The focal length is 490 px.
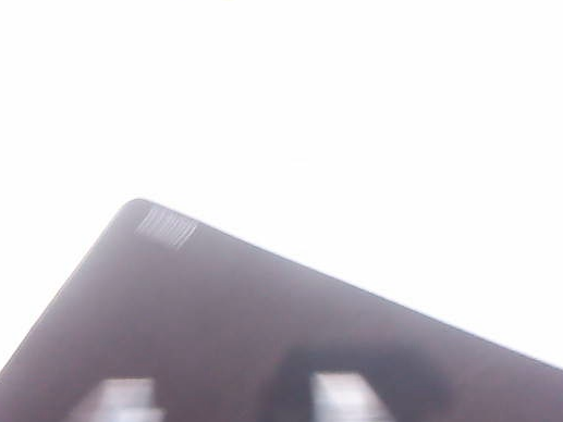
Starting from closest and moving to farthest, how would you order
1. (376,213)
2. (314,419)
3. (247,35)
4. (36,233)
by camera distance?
1. (314,419)
2. (376,213)
3. (36,233)
4. (247,35)

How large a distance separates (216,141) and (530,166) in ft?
0.705

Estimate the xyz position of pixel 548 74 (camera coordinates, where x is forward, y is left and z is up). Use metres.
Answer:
(0.355, -0.192, 0.098)

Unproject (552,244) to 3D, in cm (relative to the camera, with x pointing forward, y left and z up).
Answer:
(29.7, -16.1, -2.0)

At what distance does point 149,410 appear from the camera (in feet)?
0.903

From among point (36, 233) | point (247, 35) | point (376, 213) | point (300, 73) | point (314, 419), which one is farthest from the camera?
point (247, 35)

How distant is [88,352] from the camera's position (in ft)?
0.969

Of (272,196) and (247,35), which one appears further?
(247,35)

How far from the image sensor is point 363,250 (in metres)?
0.309

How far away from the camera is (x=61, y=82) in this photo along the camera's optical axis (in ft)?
1.350

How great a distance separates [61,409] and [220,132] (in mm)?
205

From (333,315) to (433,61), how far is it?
0.213 meters

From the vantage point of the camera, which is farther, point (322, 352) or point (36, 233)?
point (36, 233)

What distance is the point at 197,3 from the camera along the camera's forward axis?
44.0 centimetres

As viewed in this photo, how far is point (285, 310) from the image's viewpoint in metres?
0.293

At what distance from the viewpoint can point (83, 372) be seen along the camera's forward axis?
0.951 feet

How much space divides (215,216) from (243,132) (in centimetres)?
7.2

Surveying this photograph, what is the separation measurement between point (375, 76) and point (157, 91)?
172 millimetres

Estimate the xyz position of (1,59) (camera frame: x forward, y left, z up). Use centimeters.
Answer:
(43.5, 24.8, 13.5)

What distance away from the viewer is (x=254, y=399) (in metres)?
0.272

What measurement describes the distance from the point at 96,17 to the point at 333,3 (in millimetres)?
215

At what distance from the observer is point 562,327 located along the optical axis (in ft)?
0.900

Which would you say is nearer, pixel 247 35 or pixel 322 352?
pixel 322 352
